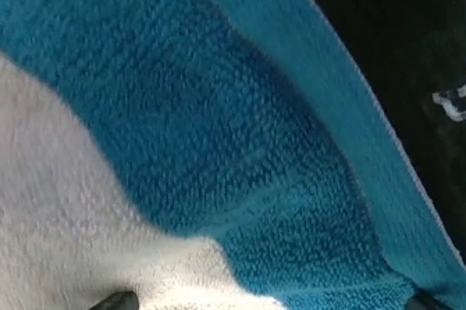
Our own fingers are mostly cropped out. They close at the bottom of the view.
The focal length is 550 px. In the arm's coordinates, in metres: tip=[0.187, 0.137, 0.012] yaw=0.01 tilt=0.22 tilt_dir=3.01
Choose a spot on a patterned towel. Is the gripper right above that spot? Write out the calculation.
Patterned towel: pixel (93, 98)
Where the gripper would land: (270, 303)
Offset right in the image ≈ -0.034 m
Offset up in the image ≈ 0.063 m
Image right, in the arm's axes = (cos(yaw), sin(yaw)) = (cos(0.01), sin(0.01)) = (1.000, 0.010)
Image up, in the arm's axes = (-sin(yaw), cos(yaw)) = (-0.010, 1.000)
Move = offset right × image right + offset up × image up = -0.034 × (1.000, 0.010) + 0.063 × (-0.010, 1.000) = (-0.035, 0.063) m
Goal = tip + move = (0.187, 0.137) + (-0.035, 0.063) = (0.152, 0.200) m
Length of the move = √((-0.035)² + 0.063²) = 0.072 m
Lined up (within 0.02 m)? 0.072 ≥ 0.02, so no
